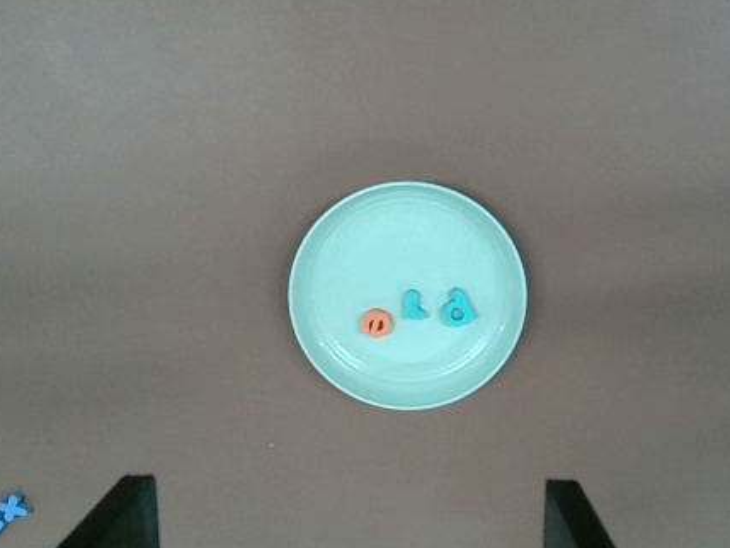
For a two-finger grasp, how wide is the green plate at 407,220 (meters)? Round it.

Roughly 0.20 m

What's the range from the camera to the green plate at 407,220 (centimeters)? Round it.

Roughly 55 cm

